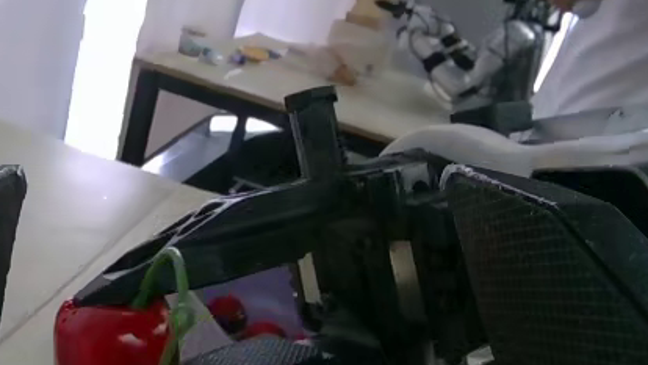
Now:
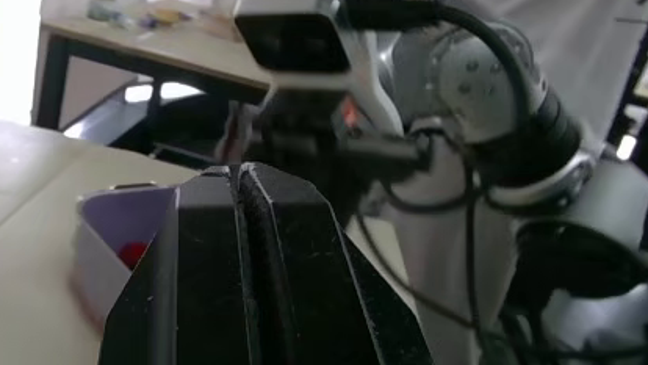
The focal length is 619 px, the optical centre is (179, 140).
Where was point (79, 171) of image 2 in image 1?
[166, 211]
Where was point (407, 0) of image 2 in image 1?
moved
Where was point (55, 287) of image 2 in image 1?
hidden
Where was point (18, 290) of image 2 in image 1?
hidden
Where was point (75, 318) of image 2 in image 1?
out of view
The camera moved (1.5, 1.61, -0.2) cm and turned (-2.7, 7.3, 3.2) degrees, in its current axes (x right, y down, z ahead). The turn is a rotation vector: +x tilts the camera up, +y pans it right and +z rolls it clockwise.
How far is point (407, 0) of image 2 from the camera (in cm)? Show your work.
Match in image 1: it moved, so can't triangulate
Depth by eye ≈ 23.9 cm
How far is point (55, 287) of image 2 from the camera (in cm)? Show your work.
Match in image 1: hidden, so can't triangulate
Depth by eye ≈ 48.0 cm
